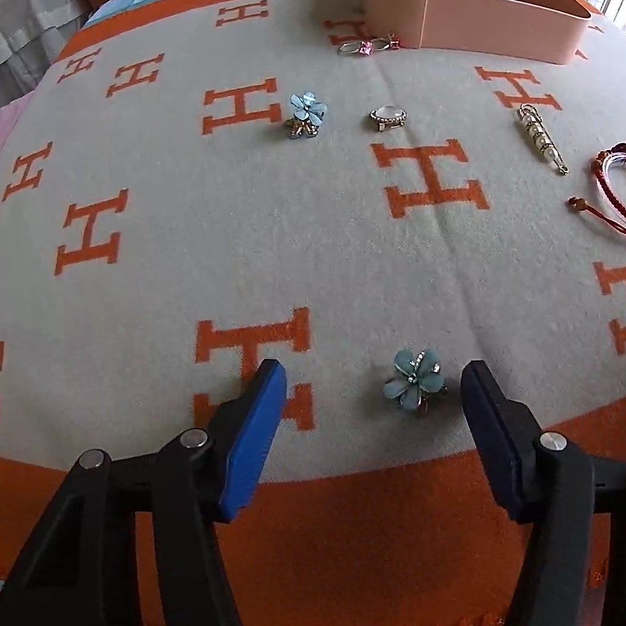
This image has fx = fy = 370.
Tell me how wide the blue flower brooch is.
[1] 1.9 centimetres
[2] 3.6 centimetres
Answer:
[1] 1.9 centimetres
